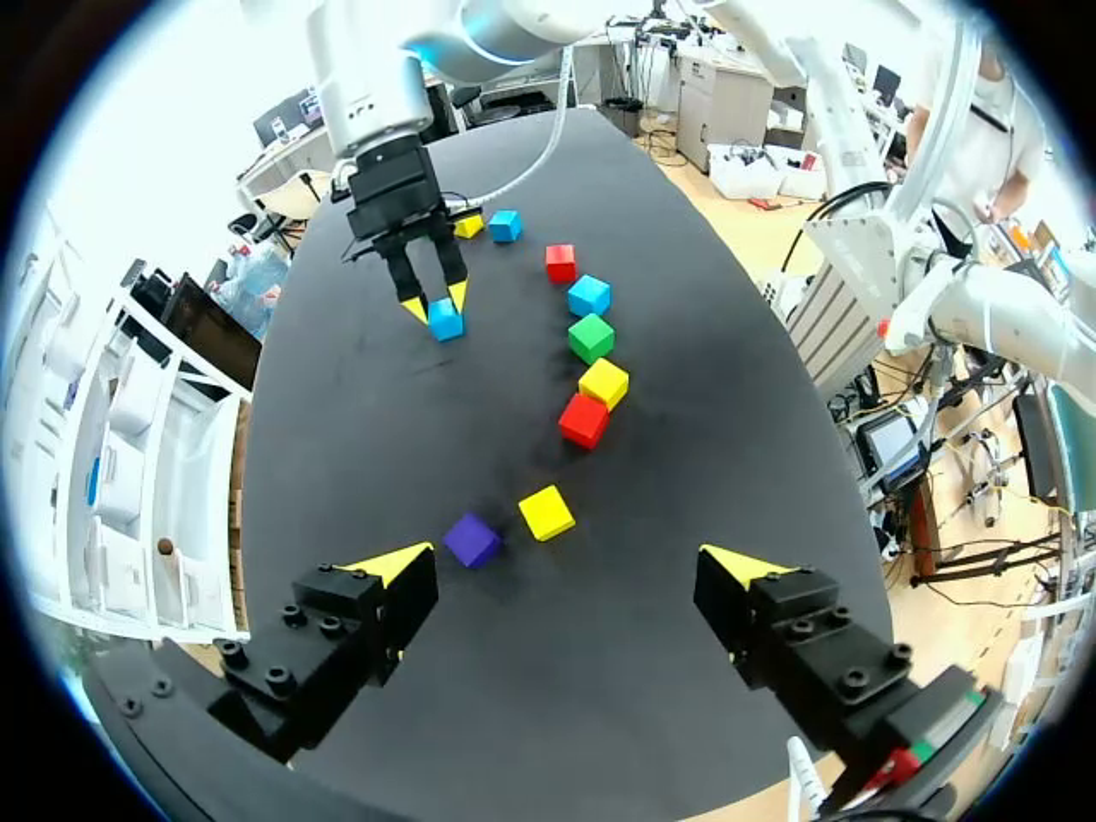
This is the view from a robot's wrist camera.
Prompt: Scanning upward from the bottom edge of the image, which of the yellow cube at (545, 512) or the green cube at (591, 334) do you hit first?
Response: The yellow cube

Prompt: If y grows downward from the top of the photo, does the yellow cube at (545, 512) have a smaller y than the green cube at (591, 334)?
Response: No

